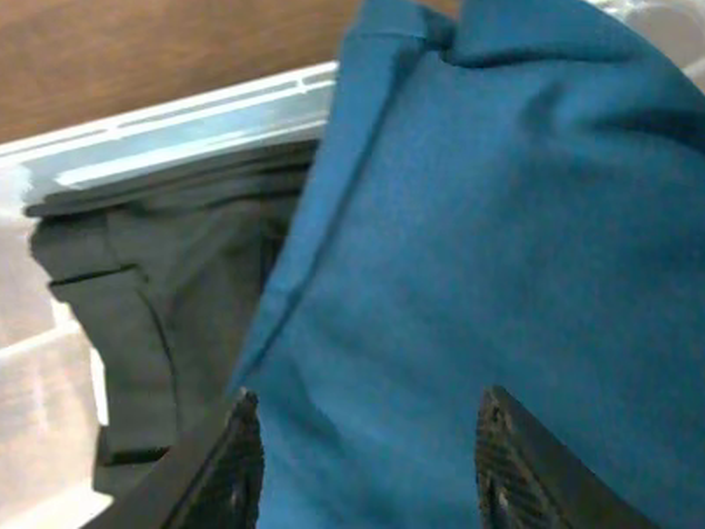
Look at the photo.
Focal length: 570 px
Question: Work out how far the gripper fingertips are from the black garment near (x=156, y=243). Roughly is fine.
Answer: Around 23 centimeters, I'd say.

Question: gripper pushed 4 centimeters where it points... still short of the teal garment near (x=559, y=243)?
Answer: Yep

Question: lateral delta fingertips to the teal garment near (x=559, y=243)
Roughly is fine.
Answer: It comes to 6 centimeters to the right.

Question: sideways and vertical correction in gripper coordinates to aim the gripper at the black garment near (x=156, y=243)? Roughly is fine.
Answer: Go 11 centimeters to the left and 7 centimeters down.

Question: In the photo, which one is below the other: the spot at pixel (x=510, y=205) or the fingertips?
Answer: The fingertips appear below the spot at pixel (x=510, y=205) in the photo.

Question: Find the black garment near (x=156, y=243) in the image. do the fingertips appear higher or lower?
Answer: In the image, the fingertips appear lower than the black garment near (x=156, y=243).

